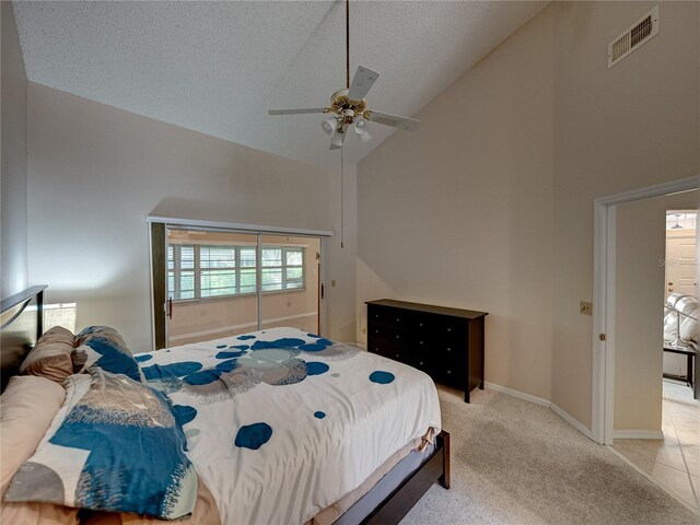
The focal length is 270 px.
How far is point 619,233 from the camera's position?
2.27m

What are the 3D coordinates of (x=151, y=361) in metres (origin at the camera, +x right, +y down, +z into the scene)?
(-1.47, 0.73, 2.03)

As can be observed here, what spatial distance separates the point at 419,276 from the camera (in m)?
3.83

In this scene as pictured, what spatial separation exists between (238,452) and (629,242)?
313 centimetres

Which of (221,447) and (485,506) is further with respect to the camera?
(485,506)

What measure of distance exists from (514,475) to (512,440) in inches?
16.2

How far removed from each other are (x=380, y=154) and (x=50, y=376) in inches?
168

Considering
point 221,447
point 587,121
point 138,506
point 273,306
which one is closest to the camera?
point 138,506

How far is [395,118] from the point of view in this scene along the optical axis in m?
2.00

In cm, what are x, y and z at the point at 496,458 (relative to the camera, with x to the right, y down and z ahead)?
(109, 146, 203)

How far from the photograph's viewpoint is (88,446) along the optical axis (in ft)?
2.55

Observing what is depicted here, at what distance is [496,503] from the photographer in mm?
1667

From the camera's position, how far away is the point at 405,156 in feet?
13.1

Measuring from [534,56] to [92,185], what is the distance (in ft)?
15.0

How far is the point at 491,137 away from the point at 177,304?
4.36 metres

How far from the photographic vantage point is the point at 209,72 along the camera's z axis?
2609 mm

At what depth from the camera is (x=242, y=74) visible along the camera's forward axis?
107 inches

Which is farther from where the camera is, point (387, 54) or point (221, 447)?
point (387, 54)

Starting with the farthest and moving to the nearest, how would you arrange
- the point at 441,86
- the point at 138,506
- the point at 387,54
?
1. the point at 441,86
2. the point at 387,54
3. the point at 138,506

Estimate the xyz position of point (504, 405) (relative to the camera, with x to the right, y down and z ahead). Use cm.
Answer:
(157, 144, 277)

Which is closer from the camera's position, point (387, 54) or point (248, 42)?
point (248, 42)

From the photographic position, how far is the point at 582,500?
1.68 metres

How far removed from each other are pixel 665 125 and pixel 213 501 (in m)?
3.07
